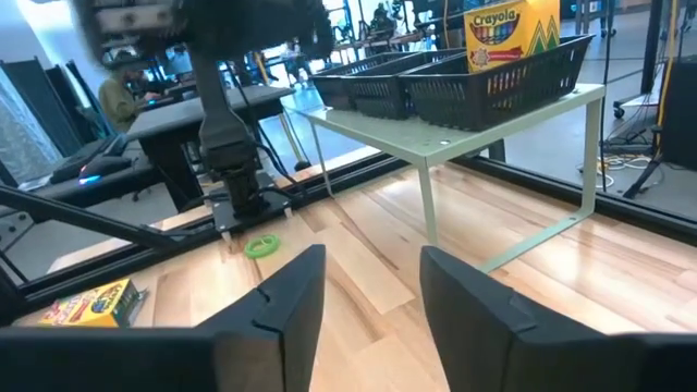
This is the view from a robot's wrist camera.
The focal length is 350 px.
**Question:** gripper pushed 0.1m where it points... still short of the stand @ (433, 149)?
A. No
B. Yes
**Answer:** B

